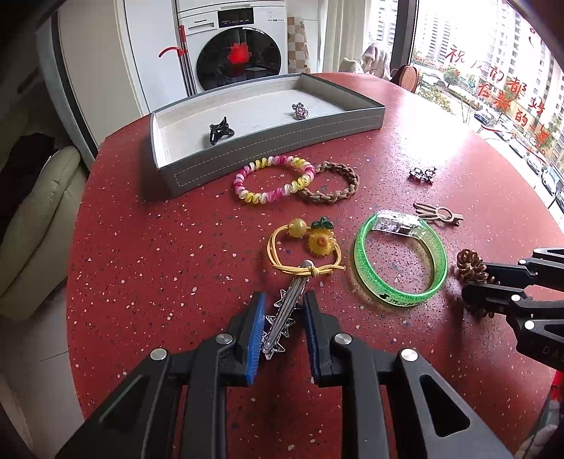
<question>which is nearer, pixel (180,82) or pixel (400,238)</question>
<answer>Pixel (400,238).</answer>
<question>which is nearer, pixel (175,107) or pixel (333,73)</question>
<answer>Pixel (175,107).</answer>
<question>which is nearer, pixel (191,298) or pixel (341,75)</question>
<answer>Pixel (191,298).</answer>
